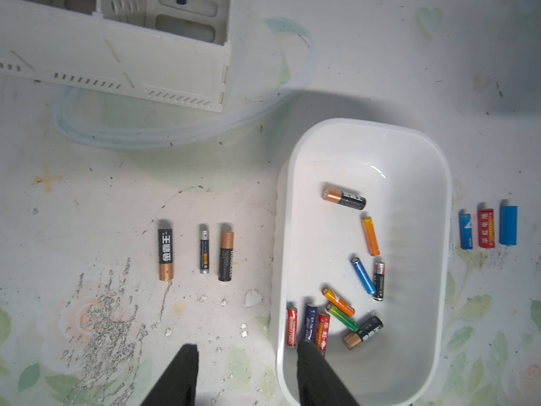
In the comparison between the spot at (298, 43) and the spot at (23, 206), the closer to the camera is the spot at (23, 206).
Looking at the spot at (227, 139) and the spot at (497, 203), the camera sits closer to the spot at (227, 139).
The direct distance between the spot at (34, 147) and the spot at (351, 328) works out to 370mm.
